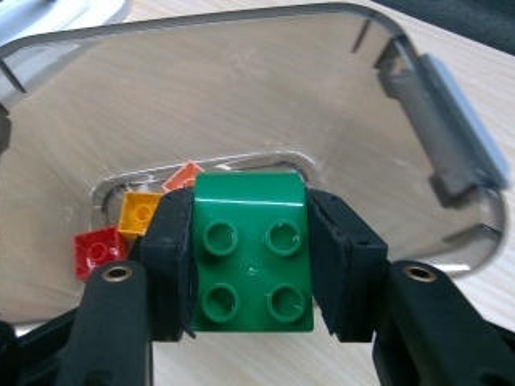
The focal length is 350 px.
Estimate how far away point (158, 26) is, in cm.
20.2
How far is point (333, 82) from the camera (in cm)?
24.1
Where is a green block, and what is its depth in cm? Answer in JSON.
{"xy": [250, 229], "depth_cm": 9.4}
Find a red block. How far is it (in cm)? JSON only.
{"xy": [98, 245], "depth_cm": 24.9}
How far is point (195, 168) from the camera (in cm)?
27.5
